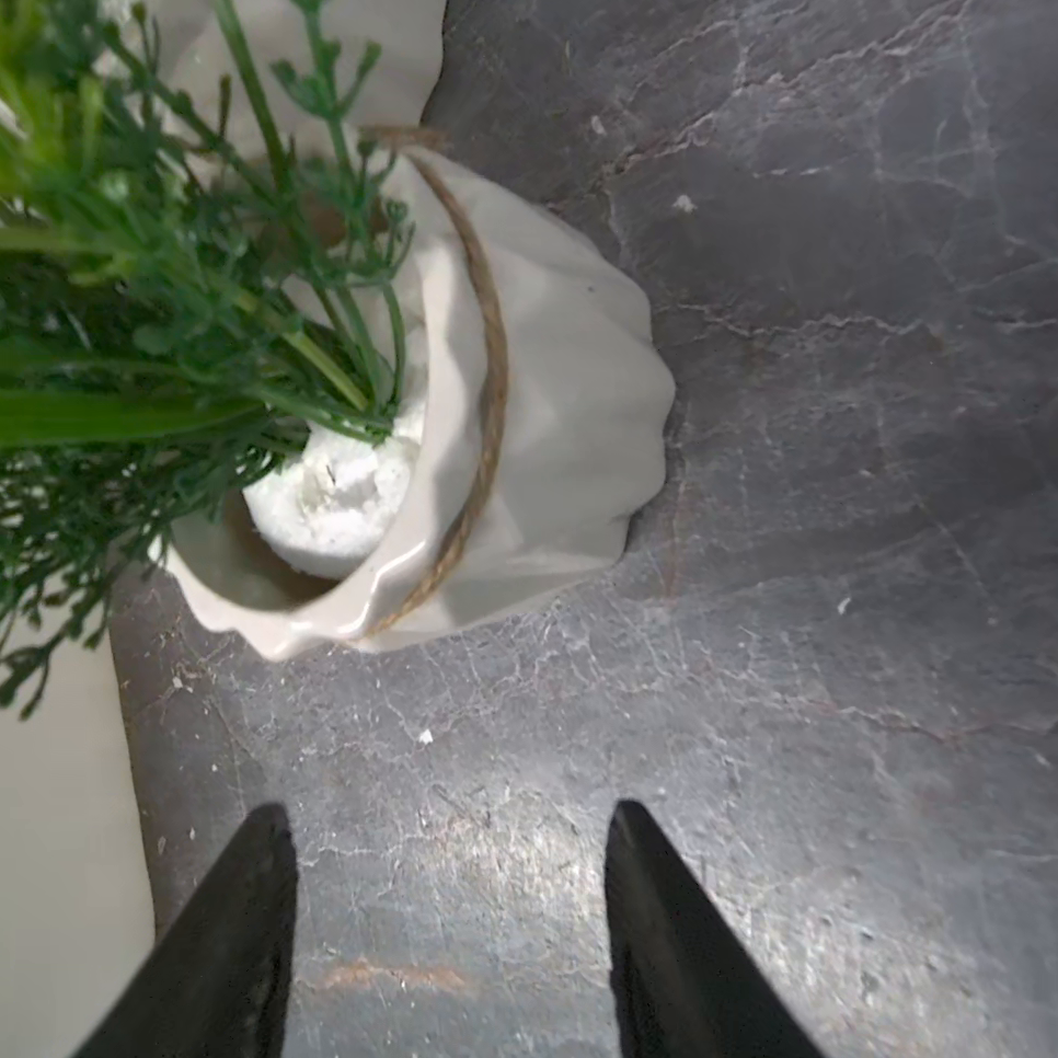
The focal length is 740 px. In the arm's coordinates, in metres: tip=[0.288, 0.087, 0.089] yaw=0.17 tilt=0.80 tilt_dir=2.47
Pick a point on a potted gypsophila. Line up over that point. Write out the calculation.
Potted gypsophila: pixel (102, 297)
Going straight down, the gripper lands at: (670, 731)
Gap right in the picture ≈ -0.024 m
Gap up in the picture ≈ 0.065 m
Picture right, in the arm's axes = (cos(yaw), sin(yaw)) = (cos(0.17), sin(0.17)) = (0.986, 0.169)
Picture up, in the arm's axes = (-sin(yaw), cos(yaw)) = (-0.169, 0.986)
Move = gap right × picture right + gap up × picture up = -0.024 × (0.986, 0.169) + 0.065 × (-0.169, 0.986) = (-0.035, 0.060) m
Goal = tip + move = (0.288, 0.087) + (-0.035, 0.060) = (0.253, 0.147) m
Distance to move = √((-0.035)² + 0.060²) = 0.069 m
Lined up already (within 0.02 m)? 0.069 ≥ 0.02, so no
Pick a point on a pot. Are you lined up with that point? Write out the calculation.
Pot: pixel (576, 467)
Going straight down, the gripper lands at: (670, 731)
Gap right in the picture ≈ 0.000 m
Gap up in the picture ≈ 0.051 m
Picture right, in the arm's axes = (cos(yaw), sin(yaw)) = (cos(0.17), sin(0.17)) = (0.986, 0.169)
Picture up, in the arm's axes = (-sin(yaw), cos(yaw)) = (-0.169, 0.986)
Move = gap right × picture right + gap up × picture up = 0.000 × (0.986, 0.169) + 0.051 × (-0.169, 0.986) = (-0.009, 0.050) m
Goal = tip + move = (0.288, 0.087) + (-0.009, 0.050) = (0.279, 0.137) m
Distance to move = √((-0.009)² + 0.050²) = 0.051 m
Lined up (within 0.02 m)? 0.051 ≥ 0.02, so no
